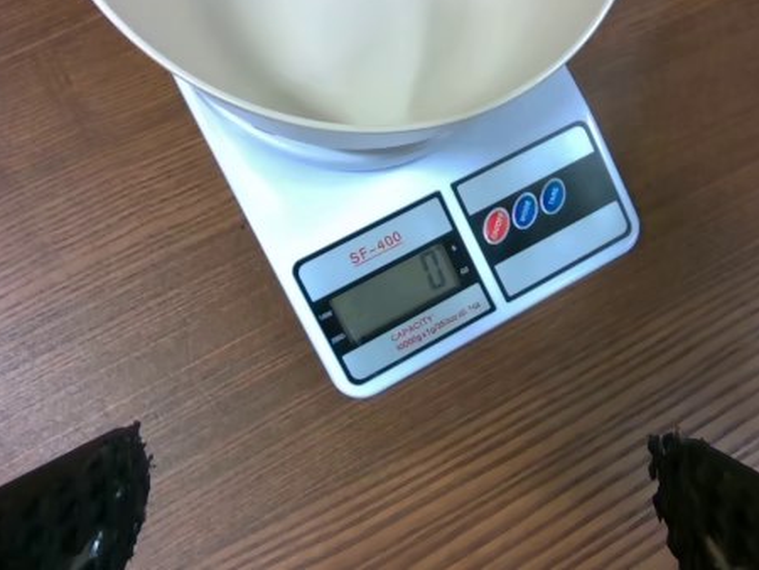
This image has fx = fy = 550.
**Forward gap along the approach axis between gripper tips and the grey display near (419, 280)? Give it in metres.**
0.13 metres.

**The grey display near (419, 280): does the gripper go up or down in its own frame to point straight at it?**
Down.

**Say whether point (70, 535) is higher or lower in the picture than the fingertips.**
Lower.

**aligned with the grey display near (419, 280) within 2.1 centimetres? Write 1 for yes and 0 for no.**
0

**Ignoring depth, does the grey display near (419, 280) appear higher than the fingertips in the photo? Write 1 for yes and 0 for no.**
1.

